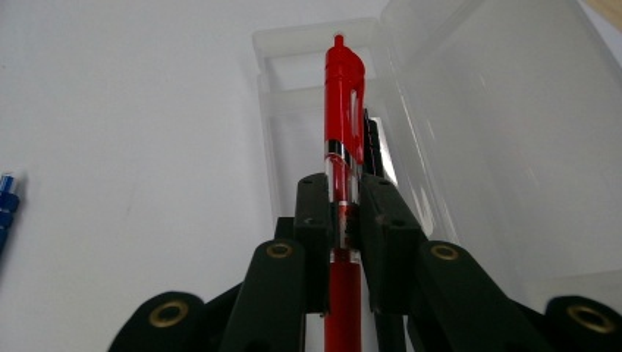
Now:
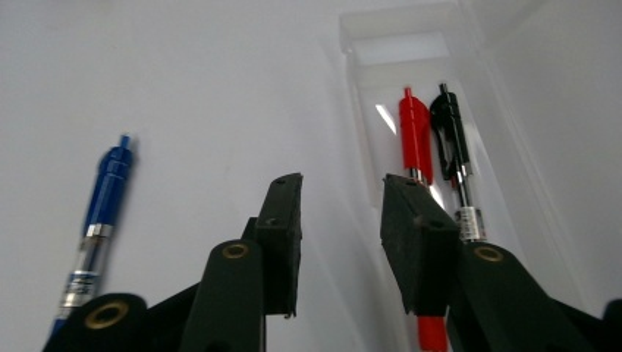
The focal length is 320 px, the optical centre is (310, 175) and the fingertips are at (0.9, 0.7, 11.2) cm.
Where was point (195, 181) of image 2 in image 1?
[92, 224]
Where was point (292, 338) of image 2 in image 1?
out of view
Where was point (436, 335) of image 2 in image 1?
out of view
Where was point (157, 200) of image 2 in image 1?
[46, 248]
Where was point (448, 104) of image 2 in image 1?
[367, 133]
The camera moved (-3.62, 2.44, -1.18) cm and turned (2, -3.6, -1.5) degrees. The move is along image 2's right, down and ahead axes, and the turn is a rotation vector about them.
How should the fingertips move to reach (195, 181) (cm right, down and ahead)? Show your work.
In image 1: (92, 224)
Lens distortion: small
Without the rotation = (92, 224) rotated by (-2, 3.6, 1.5) degrees = (118, 228)
Shift in x = 118 - 195 = -77 px
Pixels from centre = 118 - 310 = -192 px
Depth = (focal length · move right - pixels from centre · move ahead) / shift = (320 · (-3.62) - (-192) · (-1.18)) / (-77) = (-1158.4 - 226.56) / (-77) = -1384.96 / (-77) = 18.0 cm
Right of the camera = (x - centre x) · depth / focal length = (195 - 310) · 18.0 / 320 = -6.5 cm
Down from the camera = (y - centre y) · depth / focal length = (181 - 175) · 18.0 / 320 = 0.3 cm
Offset = (right, down, depth) - fingertips = (-6.5, 0.3, 18.0) - (0.9, 0.7, 11.2) = (-7.4, -0.4, 6.8) cm
Would closing now pinch that exact spot? no
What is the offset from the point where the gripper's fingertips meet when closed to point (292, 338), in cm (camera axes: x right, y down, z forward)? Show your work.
In image 1: out of view, so can't triangulate
Depth by eye ≈ 14.1 cm
Right of the camera = (x - centre x) · depth / focal length = (292 - 310) · 14.1 / 320 = -0.8 cm
Down from the camera = (y - centre y) · depth / focal length = (338 - 175) · 14.1 / 320 = 7.2 cm
Offset = (right, down, depth) - fingertips = (-0.8, 7.2, 14.1) - (0.9, 0.7, 11.2) = (-1.7, 6.5, 2.9) cm
Would closing now pinch that exact spot? no
